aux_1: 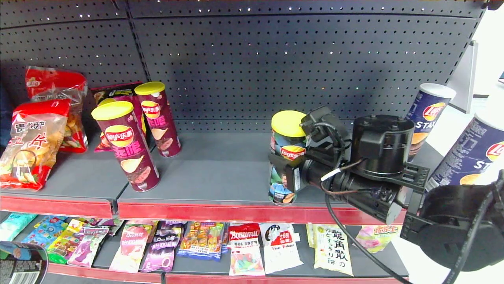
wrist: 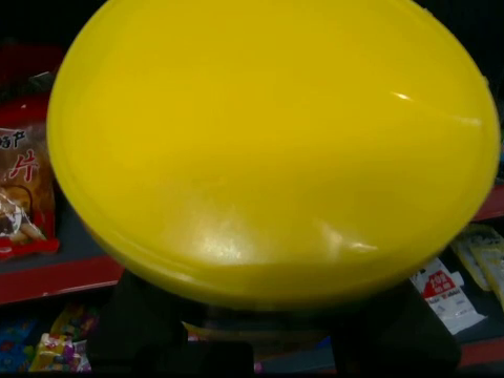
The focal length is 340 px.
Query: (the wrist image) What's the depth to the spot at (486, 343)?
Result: The spot at (486, 343) sits about 0.701 m away.
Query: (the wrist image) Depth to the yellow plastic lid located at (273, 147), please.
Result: Estimated at 0.063 m.
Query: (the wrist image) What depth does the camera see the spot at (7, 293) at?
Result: Looks like 0.421 m.
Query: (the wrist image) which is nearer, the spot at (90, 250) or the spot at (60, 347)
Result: The spot at (90, 250) is nearer the lens.
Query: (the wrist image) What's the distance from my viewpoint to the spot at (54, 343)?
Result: The depth is 0.757 m.
